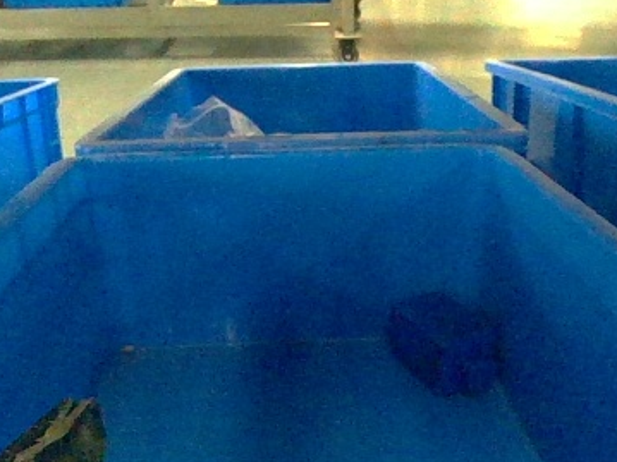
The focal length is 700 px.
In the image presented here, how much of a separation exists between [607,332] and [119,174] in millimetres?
346

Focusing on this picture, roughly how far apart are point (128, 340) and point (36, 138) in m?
0.461

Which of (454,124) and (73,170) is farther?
(454,124)

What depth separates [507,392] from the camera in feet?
1.525

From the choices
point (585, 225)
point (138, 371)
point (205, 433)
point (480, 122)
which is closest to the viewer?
point (585, 225)

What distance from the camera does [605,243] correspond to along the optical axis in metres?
0.326

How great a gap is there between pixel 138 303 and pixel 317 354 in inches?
5.68

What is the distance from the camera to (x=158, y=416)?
47.2 centimetres

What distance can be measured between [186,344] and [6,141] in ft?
1.339

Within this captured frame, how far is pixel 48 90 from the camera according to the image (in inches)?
37.48

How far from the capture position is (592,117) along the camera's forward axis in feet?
2.115

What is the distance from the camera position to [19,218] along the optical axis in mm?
390

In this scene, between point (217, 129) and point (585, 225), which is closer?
point (585, 225)

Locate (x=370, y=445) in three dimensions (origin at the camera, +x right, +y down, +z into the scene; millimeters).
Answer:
(40, 138, 438)

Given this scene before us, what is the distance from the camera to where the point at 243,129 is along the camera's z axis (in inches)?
29.75

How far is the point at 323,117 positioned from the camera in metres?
0.994

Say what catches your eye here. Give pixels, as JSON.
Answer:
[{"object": "bin", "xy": [274, 201]}, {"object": "clear plastic bag", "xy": [212, 119]}]

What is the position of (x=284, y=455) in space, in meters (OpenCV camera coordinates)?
(-0.015, 0.142, 0.432)
